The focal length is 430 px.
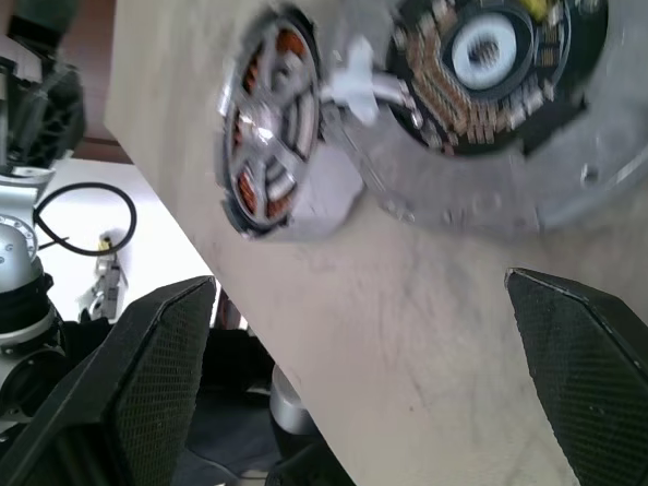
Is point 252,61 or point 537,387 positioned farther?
point 252,61

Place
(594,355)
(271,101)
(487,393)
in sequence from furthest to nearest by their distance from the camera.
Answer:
(271,101)
(487,393)
(594,355)

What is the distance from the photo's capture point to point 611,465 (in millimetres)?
67

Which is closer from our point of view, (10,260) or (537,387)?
(537,387)

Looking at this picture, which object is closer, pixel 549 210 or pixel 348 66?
pixel 549 210

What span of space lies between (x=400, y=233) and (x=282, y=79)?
0.078m

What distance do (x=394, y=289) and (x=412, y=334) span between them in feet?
0.061

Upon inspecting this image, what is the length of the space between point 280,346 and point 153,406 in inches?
6.82

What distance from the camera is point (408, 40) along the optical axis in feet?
0.436

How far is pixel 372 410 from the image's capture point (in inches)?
6.98

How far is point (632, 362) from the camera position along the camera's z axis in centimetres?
6.3

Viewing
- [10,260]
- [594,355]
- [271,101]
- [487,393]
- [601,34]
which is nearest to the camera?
[594,355]

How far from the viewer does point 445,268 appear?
14.5 cm

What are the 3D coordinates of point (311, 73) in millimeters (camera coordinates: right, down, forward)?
(-5, -63, 158)

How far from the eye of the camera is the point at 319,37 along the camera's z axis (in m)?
0.161

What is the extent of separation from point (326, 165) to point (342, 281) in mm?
56

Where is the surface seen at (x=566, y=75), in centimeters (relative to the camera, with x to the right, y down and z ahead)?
(5.6, -3.9, 9.8)

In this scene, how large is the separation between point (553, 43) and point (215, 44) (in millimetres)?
265

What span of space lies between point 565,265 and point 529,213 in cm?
1.6

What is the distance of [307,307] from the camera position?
0.715 ft

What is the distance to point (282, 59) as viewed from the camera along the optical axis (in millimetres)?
172

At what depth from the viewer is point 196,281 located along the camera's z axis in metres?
0.097

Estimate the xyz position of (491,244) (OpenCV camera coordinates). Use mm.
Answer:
(50, 0, 128)
